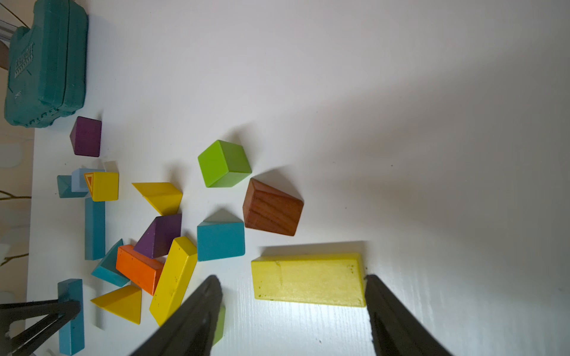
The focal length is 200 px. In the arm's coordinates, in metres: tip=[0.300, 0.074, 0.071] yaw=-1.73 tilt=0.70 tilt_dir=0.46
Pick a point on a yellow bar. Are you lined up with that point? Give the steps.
Yellow bar: at (308, 286)
Where the gripper would land if lowered vertically: (322, 256)
Error right in the image ≈ -0.010 m
Error up in the image ≈ -0.021 m
Image right, in the arm's axes = (cos(yaw), sin(yaw)) = (cos(-1.73), sin(-1.73)) = (-0.159, -0.987)
Image up, in the arm's axes = (-sin(yaw), cos(yaw)) = (0.987, -0.159)
Move = error right * image right + error up * image up = -0.010 * (-0.159, -0.987) + (-0.021) * (0.987, -0.159) = (-0.019, 0.013) m
Target = tip + move = (0.300, 0.074) + (-0.019, 0.013) = (0.281, 0.087) m
Length of the move = sqrt((-0.019)^2 + 0.013^2) = 0.023 m
Lined up (within 0.02 m)? 0.023 >= 0.02, so no
